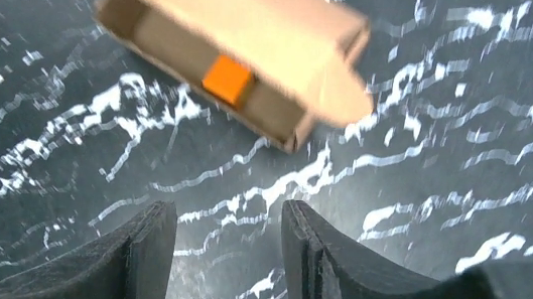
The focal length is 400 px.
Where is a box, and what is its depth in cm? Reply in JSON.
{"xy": [182, 11], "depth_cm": 18.2}
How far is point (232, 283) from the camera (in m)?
0.301
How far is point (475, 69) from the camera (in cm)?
31.3
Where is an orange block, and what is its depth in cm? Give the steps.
Pixel: (228, 79)
Opposite edges: (210, 69), (245, 90)
Apparent span = sqrt((245 - 210)**2 + (90 - 69)**2) = 41 px
True span ~ 3.1 cm
Depth = focal length * true span / apparent span = 400 * 3.1 / 41 = 30.2 cm
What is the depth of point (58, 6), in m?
0.356
